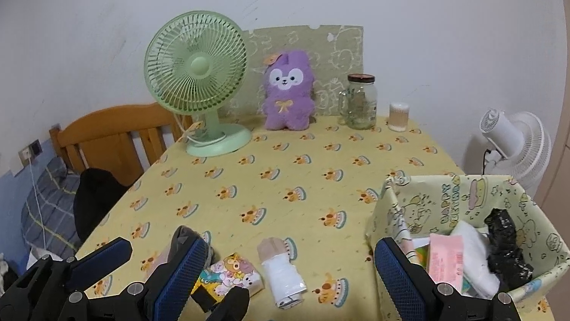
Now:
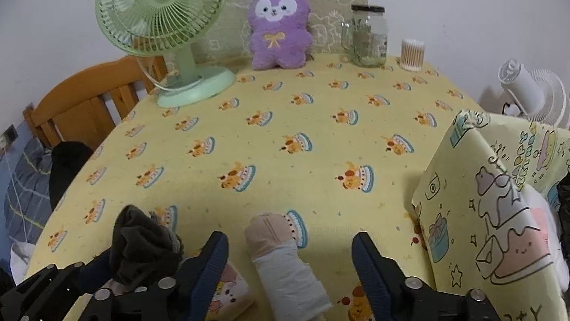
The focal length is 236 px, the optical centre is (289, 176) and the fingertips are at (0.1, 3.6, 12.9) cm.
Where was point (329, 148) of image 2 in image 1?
[318, 198]
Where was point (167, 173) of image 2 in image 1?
[201, 208]
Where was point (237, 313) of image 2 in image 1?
[253, 292]
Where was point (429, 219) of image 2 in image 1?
[373, 244]
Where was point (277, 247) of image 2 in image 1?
[277, 256]
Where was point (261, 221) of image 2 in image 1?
[268, 241]
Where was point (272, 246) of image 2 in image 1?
[274, 255]
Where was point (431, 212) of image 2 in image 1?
[374, 241]
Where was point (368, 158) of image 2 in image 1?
[344, 206]
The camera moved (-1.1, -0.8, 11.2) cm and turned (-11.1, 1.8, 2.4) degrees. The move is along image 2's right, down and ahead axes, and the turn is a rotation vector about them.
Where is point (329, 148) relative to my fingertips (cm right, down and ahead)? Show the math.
Match in image 1: (318, 198)
Lens distortion: small
Corrected for the turn = (318, 198) rotated by (11.1, -1.8, -2.4) degrees = (310, 151)
Disparity in x = 310 - 329 = -19 px
Pixels from centre = 310 - 289 = 21 px
Depth = (focal length * move right - pixels from centre * move ahead) / disparity = (236 * (-1.1) - 21 * 11.2) / (-19) = (-259.6 - 235.2) / (-19) = -494.8 / (-19) = 26.0 cm
Right of the camera = (x - centre x) * depth / focal length = (329 - 289) * 26.0 / 236 = 4.4 cm
Down from the camera = (y - centre y) * depth / focal length = (148 - 176) * 26.0 / 236 = -3.1 cm
Offset = (right, down, depth) - fingertips = (4.4, -3.1, 26.0) - (0.1, 3.6, 12.9) = (4.3, -6.7, 13.1) cm
If I closed now, would that point be between the fingertips? no
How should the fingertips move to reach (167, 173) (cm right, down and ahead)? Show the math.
Match in image 1: (201, 208)
Lens distortion: too large to triangulate
Estimated depth ≈ 24.8 cm
Right of the camera ≈ -14.2 cm
Down from the camera ≈ -0.4 cm
Offset = (right, down, depth) - fingertips = (-14.2, -0.4, 24.8) - (0.1, 3.6, 12.9) = (-14.3, -4.0, 11.9) cm
If I closed now, would that point be between the fingertips? no
